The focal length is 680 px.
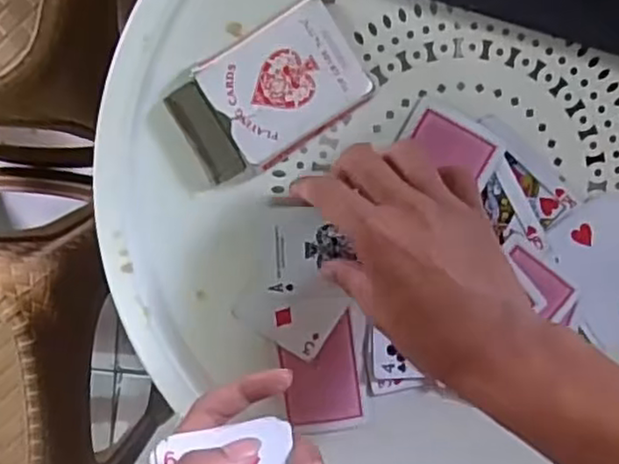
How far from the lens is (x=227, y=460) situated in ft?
0.980

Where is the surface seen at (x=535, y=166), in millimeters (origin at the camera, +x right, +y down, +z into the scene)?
(143, -42, 441)

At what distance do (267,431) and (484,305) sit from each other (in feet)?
0.401

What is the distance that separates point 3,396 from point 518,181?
388mm

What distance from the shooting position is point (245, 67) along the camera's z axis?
40.7 cm

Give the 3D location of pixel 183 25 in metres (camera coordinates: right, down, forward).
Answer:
(-0.077, -0.125, 0.414)

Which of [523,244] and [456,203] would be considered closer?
[456,203]

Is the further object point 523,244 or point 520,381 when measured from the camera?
point 523,244

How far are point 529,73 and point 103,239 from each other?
28.4 centimetres

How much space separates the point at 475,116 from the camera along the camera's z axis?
1.426 ft

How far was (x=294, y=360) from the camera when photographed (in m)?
0.444

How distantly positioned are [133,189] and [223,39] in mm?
109

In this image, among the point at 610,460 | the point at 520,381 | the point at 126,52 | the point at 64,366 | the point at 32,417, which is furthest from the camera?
the point at 64,366

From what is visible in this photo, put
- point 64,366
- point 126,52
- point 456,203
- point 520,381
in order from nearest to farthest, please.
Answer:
point 520,381 < point 456,203 < point 126,52 < point 64,366

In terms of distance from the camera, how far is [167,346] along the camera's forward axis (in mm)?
432

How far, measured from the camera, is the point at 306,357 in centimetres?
44.3

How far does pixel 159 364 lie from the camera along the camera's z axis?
16.89 inches

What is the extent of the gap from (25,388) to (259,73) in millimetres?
284

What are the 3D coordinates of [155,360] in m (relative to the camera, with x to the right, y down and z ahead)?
(-0.098, 0.082, 0.429)

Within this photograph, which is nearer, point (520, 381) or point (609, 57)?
point (520, 381)

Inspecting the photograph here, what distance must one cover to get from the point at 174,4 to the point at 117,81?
5.7 centimetres

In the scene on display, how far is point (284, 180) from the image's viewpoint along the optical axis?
0.435 metres

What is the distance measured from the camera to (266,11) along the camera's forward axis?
0.427 meters
